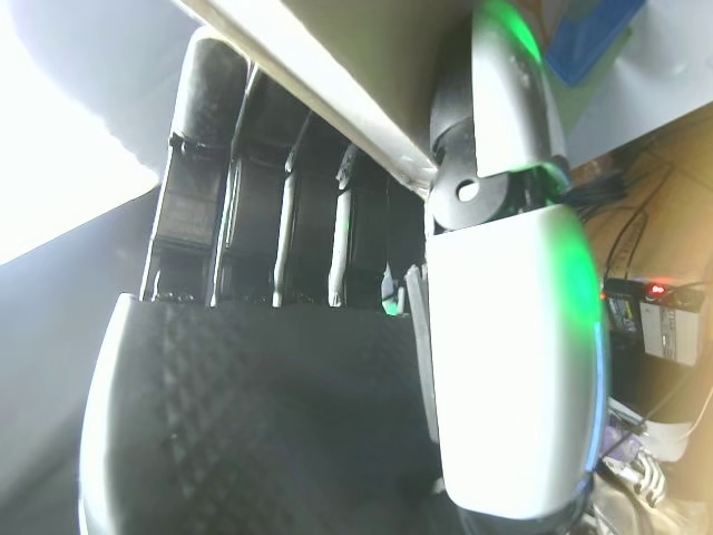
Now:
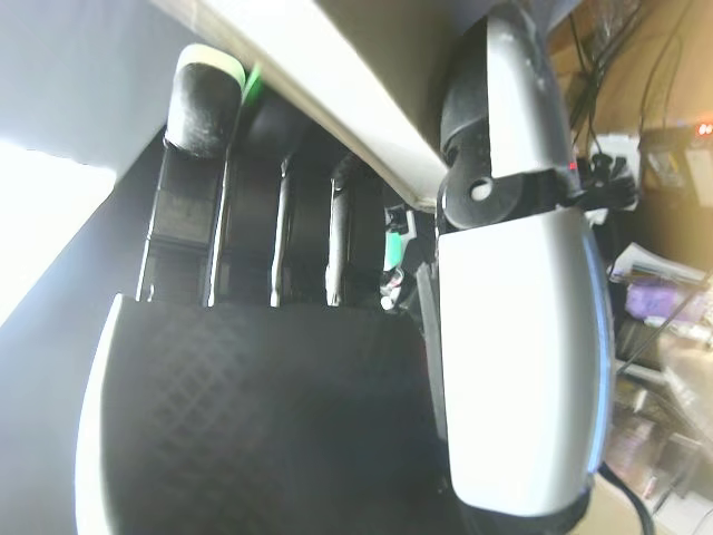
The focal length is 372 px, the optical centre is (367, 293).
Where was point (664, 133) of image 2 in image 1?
[624, 284]
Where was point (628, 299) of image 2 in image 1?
hidden
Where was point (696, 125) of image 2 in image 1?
[650, 284]
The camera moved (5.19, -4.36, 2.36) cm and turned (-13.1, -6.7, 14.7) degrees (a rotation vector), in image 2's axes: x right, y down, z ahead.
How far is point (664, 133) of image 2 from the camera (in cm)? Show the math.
Same point in image 1: (624, 284)
Lens distortion: too large to triangulate
Estimated depth ≈ 61.8 cm
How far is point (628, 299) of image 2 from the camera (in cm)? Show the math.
Same point in image 1: hidden, so can't triangulate
Estimated depth ≈ 102.5 cm
